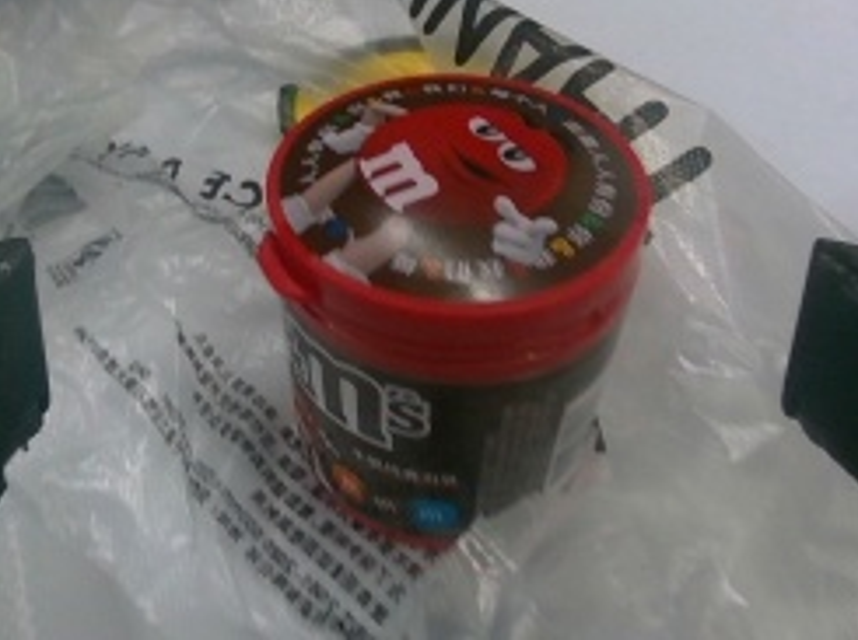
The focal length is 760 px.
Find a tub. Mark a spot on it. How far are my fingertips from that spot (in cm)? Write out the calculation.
Where the fingertips would meet: pixel (405, 264), depth ≈ 11.2 cm
Tub: pixel (453, 309), depth ≈ 10.7 cm
Forward = object depth - fingertip depth = 10.7 - 11.2 = -0.5 cm
Right of the fingertips ≈ 0.6 cm
Down from the fingertips ≈ 0.6 cm
Distance = sqrt(forward^2 + right^2 + down^2) = sqrt((-0.5)^2 + 0.6^2 + 0.6^2) = 1.0 cm
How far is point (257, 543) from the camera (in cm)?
15.3
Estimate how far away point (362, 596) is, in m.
0.144
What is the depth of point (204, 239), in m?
0.197
